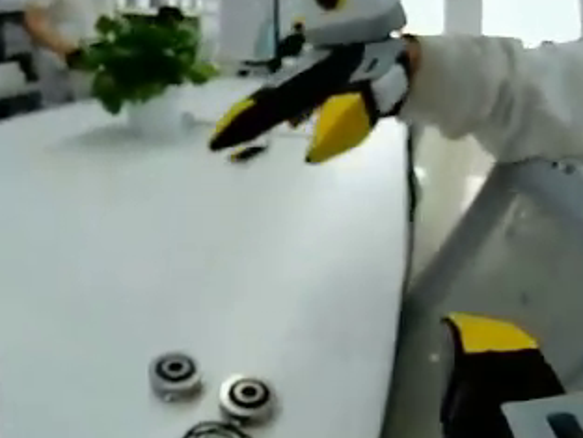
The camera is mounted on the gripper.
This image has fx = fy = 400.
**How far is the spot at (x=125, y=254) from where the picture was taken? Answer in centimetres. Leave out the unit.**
45.0

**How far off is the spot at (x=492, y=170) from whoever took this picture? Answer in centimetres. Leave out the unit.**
37.7

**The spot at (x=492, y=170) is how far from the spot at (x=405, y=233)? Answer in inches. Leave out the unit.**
7.5

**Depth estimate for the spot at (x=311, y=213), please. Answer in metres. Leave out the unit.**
0.593

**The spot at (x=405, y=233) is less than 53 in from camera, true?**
Yep.

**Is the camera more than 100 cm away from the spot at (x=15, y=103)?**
Yep.

